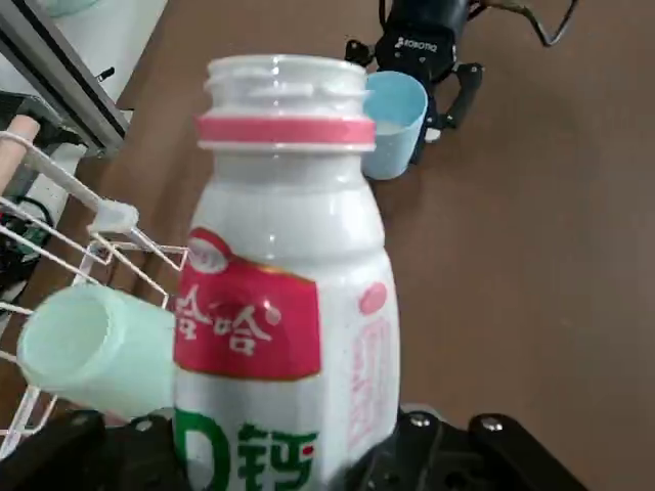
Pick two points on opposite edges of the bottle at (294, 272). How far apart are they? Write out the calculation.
Real size ~ 4.8 cm
Opposite edges: (181, 272), (392, 272)
Size in the image = 392 - 181 = 211 px
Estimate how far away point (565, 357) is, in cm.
32.7
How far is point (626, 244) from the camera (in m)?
0.36
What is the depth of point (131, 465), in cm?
8.9
